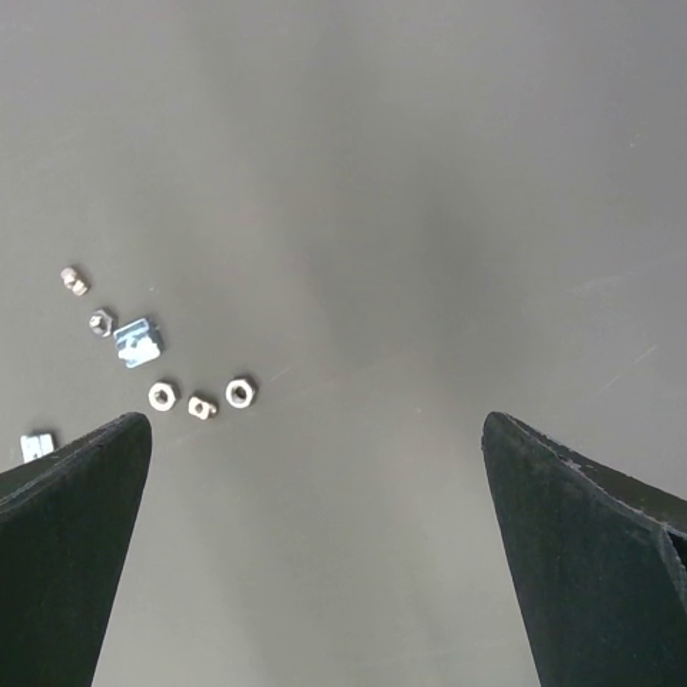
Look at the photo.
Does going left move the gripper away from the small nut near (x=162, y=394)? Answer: no
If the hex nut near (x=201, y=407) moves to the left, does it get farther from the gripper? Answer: yes
